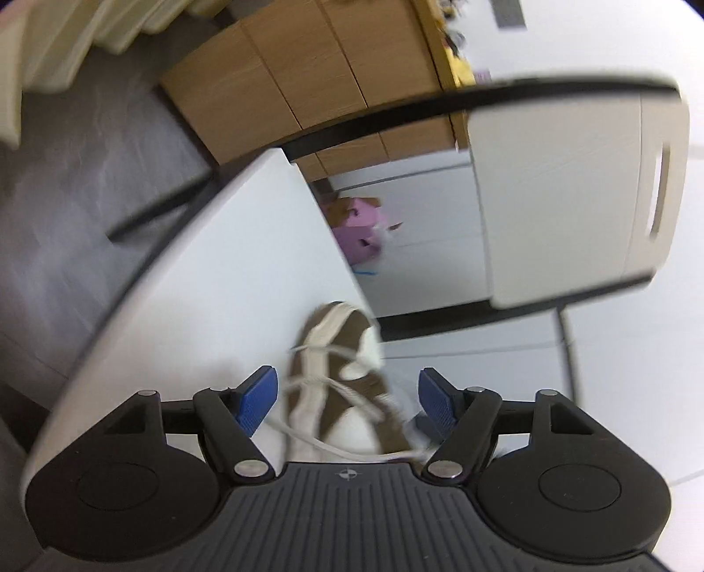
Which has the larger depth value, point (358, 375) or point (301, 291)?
point (301, 291)

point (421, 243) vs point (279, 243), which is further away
point (421, 243)

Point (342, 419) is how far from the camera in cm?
23.8

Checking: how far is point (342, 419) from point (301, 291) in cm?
13.1

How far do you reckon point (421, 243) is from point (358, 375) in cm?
73.4

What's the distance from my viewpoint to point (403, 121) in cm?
28.6

